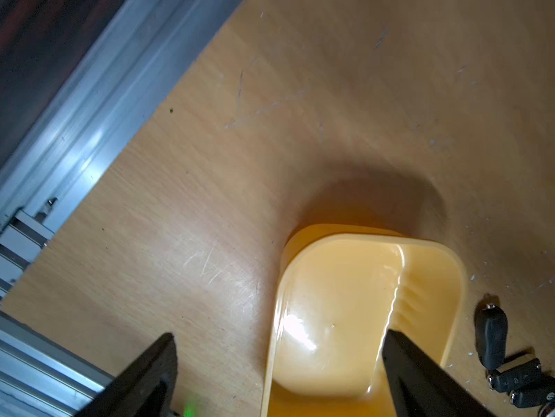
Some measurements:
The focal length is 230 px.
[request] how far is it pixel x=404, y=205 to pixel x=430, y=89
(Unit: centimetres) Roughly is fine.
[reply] 11 cm.
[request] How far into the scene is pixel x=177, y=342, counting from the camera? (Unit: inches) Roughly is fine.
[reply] 10 in.
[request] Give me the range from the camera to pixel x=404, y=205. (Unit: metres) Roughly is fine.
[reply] 0.25 m.
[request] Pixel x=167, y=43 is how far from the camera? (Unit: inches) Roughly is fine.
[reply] 8 in.
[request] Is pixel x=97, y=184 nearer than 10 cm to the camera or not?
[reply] No.
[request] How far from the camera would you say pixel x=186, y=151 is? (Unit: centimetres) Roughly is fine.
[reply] 21 cm.
